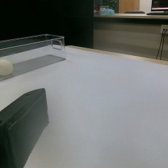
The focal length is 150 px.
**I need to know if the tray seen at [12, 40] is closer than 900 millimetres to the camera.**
Yep

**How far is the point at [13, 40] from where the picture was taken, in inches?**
About 19 inches

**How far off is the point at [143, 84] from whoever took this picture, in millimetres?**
About 313 millimetres

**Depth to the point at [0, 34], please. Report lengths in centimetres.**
About 94 centimetres

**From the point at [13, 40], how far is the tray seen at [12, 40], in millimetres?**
About 5 millimetres

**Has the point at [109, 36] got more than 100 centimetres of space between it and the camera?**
Yep

